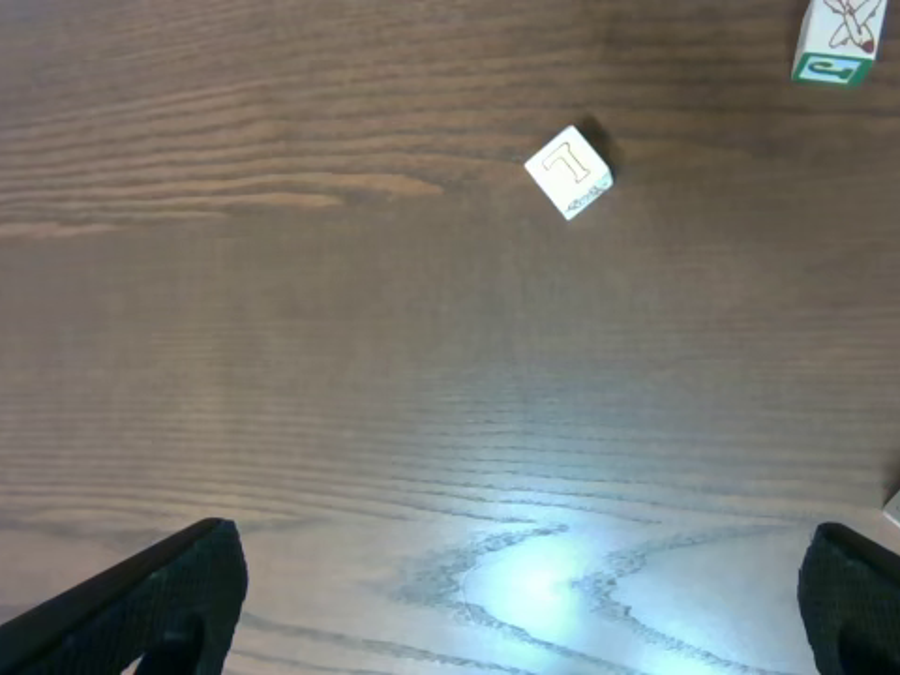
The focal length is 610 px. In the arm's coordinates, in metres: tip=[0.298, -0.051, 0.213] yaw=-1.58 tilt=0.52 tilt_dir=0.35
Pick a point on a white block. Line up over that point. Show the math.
White block: at (842, 49)
Spot straight below the gripper: (600, 417)
Gap right in the image ≈ 0.106 m
Gap up in the image ≈ 0.165 m
Image right, in the arm's axes = (cos(yaw), sin(yaw)) = (cos(-1.58), sin(-1.58)) = (-0.009, -1.000)
Image up, in the arm's axes = (-sin(yaw), cos(yaw)) = (1.000, -0.009)
Move = gap right · image right + gap up · image up = 0.106 · (-0.009, -1.000) + 0.165 · (1.000, -0.009) = (0.164, -0.107) m
Goal = tip + move = (0.298, -0.051) + (0.164, -0.107) = (0.462, -0.158) m
Length of the move = √(0.164² + (-0.107)²) = 0.196 m
Lined up before moving (within 0.02 m)? 0.196 ≥ 0.02, so no
